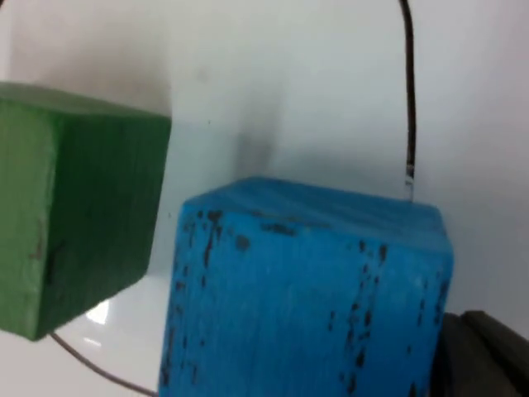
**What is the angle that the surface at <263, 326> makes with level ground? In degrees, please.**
3 degrees

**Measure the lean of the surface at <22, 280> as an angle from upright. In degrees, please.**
87 degrees

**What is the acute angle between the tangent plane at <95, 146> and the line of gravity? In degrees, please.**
0 degrees

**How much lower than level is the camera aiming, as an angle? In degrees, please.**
73 degrees

